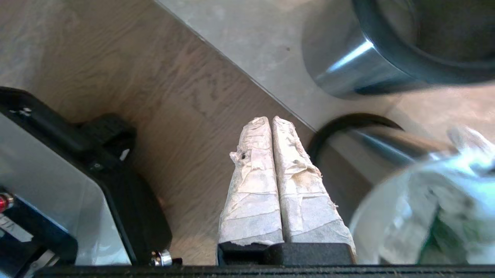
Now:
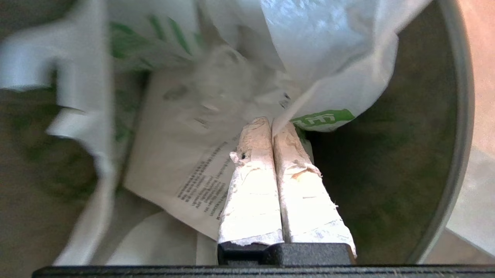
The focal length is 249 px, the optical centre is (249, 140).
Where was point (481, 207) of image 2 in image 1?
out of view
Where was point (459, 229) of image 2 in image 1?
out of view
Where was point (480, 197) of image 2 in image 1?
out of view
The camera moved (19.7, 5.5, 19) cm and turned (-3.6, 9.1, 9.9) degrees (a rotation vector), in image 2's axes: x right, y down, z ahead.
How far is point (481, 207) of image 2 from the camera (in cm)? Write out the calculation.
In image 1: out of view, so can't triangulate
Estimated depth ≈ 49.0 cm
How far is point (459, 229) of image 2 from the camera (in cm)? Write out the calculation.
In image 1: out of view, so can't triangulate
Estimated depth ≈ 49.5 cm
